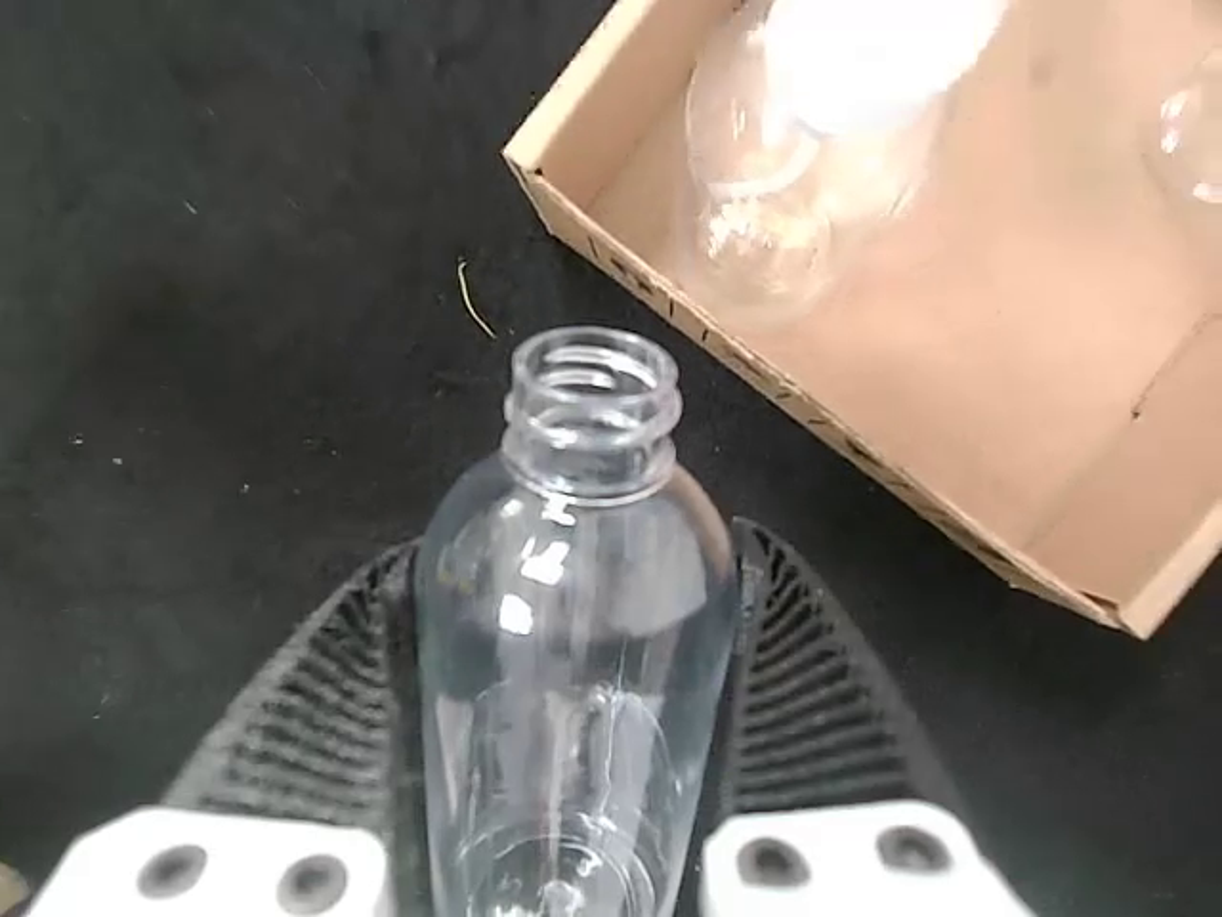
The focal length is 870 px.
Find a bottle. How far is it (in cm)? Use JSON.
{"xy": [575, 577], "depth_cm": 10.7}
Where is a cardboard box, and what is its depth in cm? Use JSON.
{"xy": [1012, 363], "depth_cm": 21.2}
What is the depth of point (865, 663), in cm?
10.0
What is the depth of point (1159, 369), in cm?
20.9
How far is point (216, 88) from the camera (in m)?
0.229
